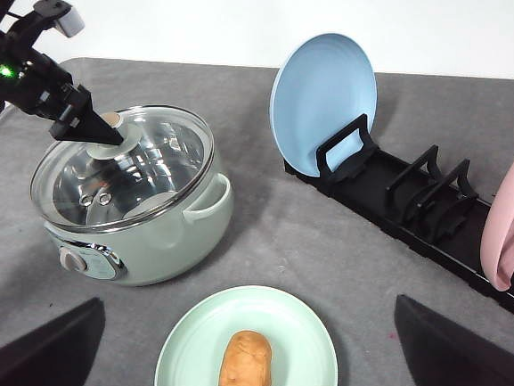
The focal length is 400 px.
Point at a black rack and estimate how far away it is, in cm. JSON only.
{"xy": [409, 192], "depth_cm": 57.0}
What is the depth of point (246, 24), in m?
0.837
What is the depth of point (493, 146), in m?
0.621
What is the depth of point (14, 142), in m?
0.854
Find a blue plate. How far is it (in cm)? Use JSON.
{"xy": [324, 85], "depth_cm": 59.6}
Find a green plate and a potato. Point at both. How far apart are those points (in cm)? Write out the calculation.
Green plate: at (305, 361), depth ≈ 45.0 cm
Potato: at (245, 381), depth ≈ 40.0 cm
Difference across the image ≈ 6.6 cm
Depth difference = 45.0 − 40.0 = 5.0 cm
Total distance = √(difference across the image² + depth difference²) = √(6.6² + 5.0²) = 8.3 cm
